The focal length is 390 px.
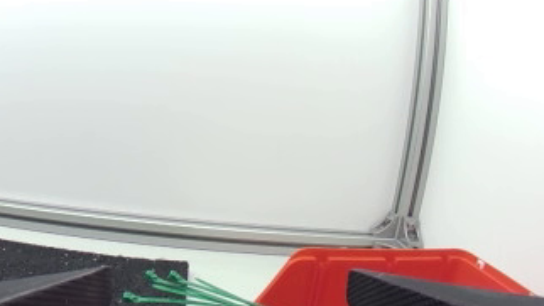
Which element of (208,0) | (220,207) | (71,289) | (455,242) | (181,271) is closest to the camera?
(71,289)

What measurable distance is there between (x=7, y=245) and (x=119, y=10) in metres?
0.399

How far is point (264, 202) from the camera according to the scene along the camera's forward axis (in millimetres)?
646

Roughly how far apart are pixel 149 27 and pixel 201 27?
0.083 meters

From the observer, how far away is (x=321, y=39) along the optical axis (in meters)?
0.618

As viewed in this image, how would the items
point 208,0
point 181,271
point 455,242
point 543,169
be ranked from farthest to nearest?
point 208,0 > point 455,242 > point 181,271 > point 543,169

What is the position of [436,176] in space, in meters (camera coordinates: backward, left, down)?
(-0.608, -0.279, 0.036)

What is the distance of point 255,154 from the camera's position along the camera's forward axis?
63.1cm

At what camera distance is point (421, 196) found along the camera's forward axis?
64.1 cm

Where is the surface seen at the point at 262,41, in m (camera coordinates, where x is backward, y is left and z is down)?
(-0.602, 0.013, -0.180)

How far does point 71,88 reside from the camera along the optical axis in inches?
21.99

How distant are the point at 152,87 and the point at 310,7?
28.7cm

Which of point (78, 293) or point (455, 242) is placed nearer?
point (78, 293)

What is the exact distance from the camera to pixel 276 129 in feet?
2.064

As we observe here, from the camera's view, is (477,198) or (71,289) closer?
(71,289)

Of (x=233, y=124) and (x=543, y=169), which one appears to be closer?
(x=543, y=169)

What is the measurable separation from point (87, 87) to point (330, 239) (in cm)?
47.5

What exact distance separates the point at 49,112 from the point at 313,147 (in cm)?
44.7

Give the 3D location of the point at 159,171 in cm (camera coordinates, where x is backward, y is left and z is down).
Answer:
(-60.7, 18.2, 2.9)

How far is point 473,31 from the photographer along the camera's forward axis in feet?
1.712

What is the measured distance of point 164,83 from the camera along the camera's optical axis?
0.586 m

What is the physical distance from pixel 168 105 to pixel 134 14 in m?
0.160

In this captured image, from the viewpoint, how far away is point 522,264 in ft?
1.261
